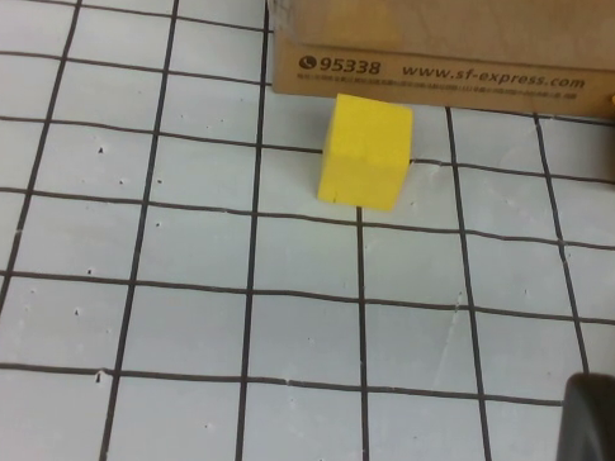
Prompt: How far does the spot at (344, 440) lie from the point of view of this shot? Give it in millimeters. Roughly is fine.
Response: 297

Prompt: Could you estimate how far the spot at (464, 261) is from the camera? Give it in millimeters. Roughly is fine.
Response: 350

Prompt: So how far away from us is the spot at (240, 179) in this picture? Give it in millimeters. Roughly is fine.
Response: 360

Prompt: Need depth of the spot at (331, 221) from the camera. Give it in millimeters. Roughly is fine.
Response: 353

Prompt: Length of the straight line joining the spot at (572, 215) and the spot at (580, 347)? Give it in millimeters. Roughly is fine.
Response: 71

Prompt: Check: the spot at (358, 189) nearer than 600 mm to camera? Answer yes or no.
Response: yes

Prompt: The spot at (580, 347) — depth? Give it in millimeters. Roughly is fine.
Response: 332

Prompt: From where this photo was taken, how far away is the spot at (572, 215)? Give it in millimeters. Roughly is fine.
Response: 372

